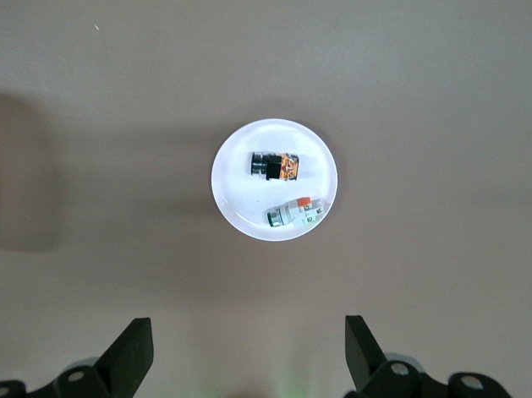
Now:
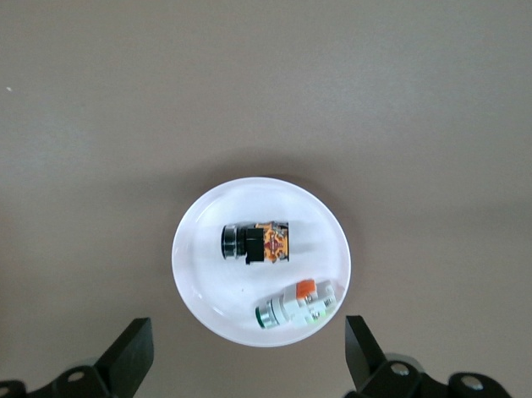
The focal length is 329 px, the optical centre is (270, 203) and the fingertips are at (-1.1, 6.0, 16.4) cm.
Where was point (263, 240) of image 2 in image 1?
[280, 164]
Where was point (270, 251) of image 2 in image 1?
[284, 172]
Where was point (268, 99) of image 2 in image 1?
[294, 64]
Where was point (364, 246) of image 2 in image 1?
[347, 177]
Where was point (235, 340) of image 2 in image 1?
[249, 234]
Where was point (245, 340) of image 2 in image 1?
[257, 235]
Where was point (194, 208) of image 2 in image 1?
[232, 138]
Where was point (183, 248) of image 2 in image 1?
[220, 167]
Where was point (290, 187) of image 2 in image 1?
[302, 129]
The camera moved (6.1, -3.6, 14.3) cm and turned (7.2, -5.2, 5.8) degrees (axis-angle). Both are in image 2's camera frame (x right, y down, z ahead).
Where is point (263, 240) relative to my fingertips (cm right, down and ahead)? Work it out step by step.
Same point in image 1: (280, 164)
Lens distortion: small
Without the rotation = (280, 164) rotated by (-7.2, 5.2, -5.8) degrees = (308, 203)
Shift in x = 308 - 263 = 45 px
Pixels from centre = 308 - 270 = 38 px
Depth = (focal length * move right - pixels from centre * move ahead) / shift = (329 * 6.1 - 38 * 14.3) / 45 = (2006.9 - 543.4) / 45 = 1463.5 / 45 = 32.5 cm
Right of the camera = (x - centre x) * depth / focal length = (263 - 270) * 32.5 / 329 = -0.7 cm
Down from the camera = (y - centre y) * depth / focal length = (240 - 203) * 32.5 / 329 = 3.7 cm
Offset = (right, down, depth) - fingertips = (-0.7, 3.7, 32.5) - (-1.1, 6.0, 16.4) = (0.4, -2.3, 16.1) cm
Between the fingers? no
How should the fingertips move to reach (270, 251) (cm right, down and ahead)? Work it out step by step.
Same point in image 1: (284, 172)
Lens distortion: small
Without the rotation = (284, 172) rotated by (-7.2, 5.2, -5.8) degrees = (313, 211)
Shift in x = 313 - 270 = 43 px
Pixels from centre = 313 - 270 = 43 px
Depth = (focal length * move right - pixels from centre * move ahead) / shift = (329 * 6.1 - 43 * 14.3) / 43 = (2006.9 - 614.9) / 43 = 1392 / 43 = 32.4 cm
Right of the camera = (x - centre x) * depth / focal length = (270 - 270) * 32.4 / 329 = 0.0 cm
Down from the camera = (y - centre y) * depth / focal length = (251 - 203) * 32.4 / 329 = 4.7 cm
Offset = (right, down, depth) - fingertips = (0.0, 4.7, 32.4) - (-1.1, 6.0, 16.4) = (1.1, -1.3, 16.0) cm
Between the fingers? no
